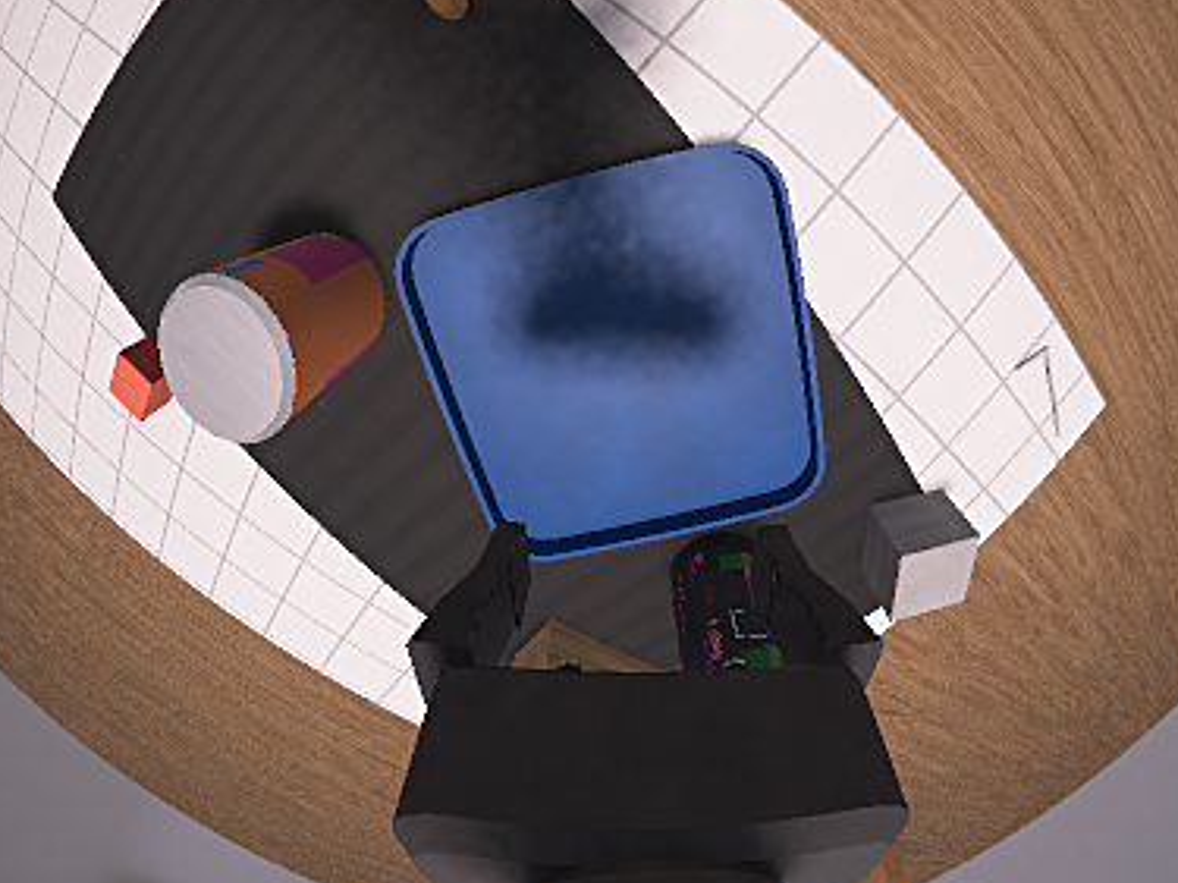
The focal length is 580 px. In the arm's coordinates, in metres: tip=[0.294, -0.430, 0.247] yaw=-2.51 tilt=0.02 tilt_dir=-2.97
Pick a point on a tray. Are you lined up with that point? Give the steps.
Tray: pixel (623, 350)
Spot straight below the gripper: (628, 371)
Error right in the image ≈ -0.003 m
Error up in the image ≈ 0.012 m
Image right, in the arm's axes = (cos(yaw), sin(yaw)) = (cos(-2.51), sin(-2.51)) = (-0.807, -0.590)
Image up, in the arm's axes = (-sin(yaw), cos(yaw)) = (0.590, -0.807)
Move = error right × image right + error up × image up = -0.003 × (-0.807, -0.590) + 0.012 × (0.590, -0.807) = (0.010, -0.008) m
Target = tip + move = (0.294, -0.430) + (0.010, -0.008) = (0.304, -0.438) m
Distance to move = √(0.010² + (-0.008)²) = 0.013 m
Lined up (within 0.02 m)? 0.013 < 0.02, so yes
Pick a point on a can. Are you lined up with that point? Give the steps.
Can: pixel (268, 334)
Spot straight below the gripper: (628, 371)
Error right in the image ≈ -0.138 m
Error up in the image ≈ 0.055 m
Image right, in the arm's axes = (cos(yaw), sin(yaw)) = (cos(-2.51), sin(-2.51)) = (-0.807, -0.590)
Image up, in the arm's axes = (-sin(yaw), cos(yaw)) = (0.590, -0.807)
Move = error right × image right + error up × image up = -0.138 × (-0.807, -0.590) + 0.055 × (0.590, -0.807) = (0.144, 0.037) m
Target = tip + move = (0.294, -0.430) + (0.144, 0.037) = (0.438, -0.393) m
Distance to move = √(0.144² + 0.037²) = 0.149 m
Lined up (within 0.02 m)? 0.149 ≥ 0.02, so no
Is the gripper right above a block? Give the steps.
Block: pixel (918, 554)
Spot straight below the gripper: (628, 371)
Error right in the image ≈ 0.172 m
Error up in the image ≈ -0.091 m
Image right, in the arm's axes = (cos(yaw), sin(yaw)) = (cos(-2.51), sin(-2.51)) = (-0.807, -0.590)
Image up, in the arm's axes = (-sin(yaw), cos(yaw)) = (0.590, -0.807)
Move = error right × image right + error up × image up = 0.172 × (-0.807, -0.590) + (-0.091) × (0.590, -0.807) = (-0.192, -0.028) m
Target = tip + move = (0.294, -0.430) + (-0.192, -0.028) = (0.102, -0.458) m
Distance to move = √((-0.192)² + (-0.028)²) = 0.194 m
Lined up (within 0.02 m)? 0.194 ≥ 0.02, so no
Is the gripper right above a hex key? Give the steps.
Hex key: pixel (1047, 378)
Spot straight below the gripper: (628, 371)
Error right in the image ≈ 0.289 m
Error up in the image ≈ -0.002 m
Image right, in the arm's axes = (cos(yaw), sin(yaw)) = (cos(-2.51), sin(-2.51)) = (-0.807, -0.590)
Image up, in the arm's axes = (-sin(yaw), cos(yaw)) = (0.590, -0.807)
Move = error right × image right + error up × image up = 0.289 × (-0.807, -0.590) + (-0.002) × (0.590, -0.807) = (-0.234, -0.169) m
Target = tip + move = (0.294, -0.430) + (-0.234, -0.169) = (0.060, -0.599) m
Distance to move = √((-0.234)² + (-0.169)²) = 0.289 m
Lined up (within 0.02 m)? 0.289 ≥ 0.02, so no
